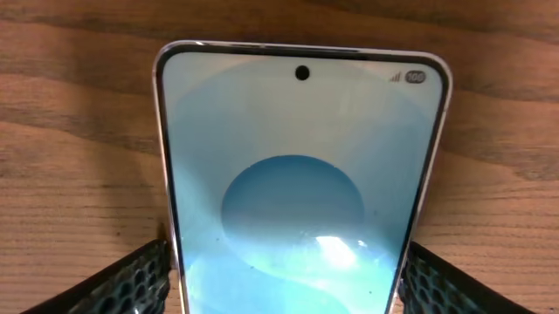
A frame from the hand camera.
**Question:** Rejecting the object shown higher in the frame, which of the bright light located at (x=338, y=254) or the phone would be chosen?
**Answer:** the bright light

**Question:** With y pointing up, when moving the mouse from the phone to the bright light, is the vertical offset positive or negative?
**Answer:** negative

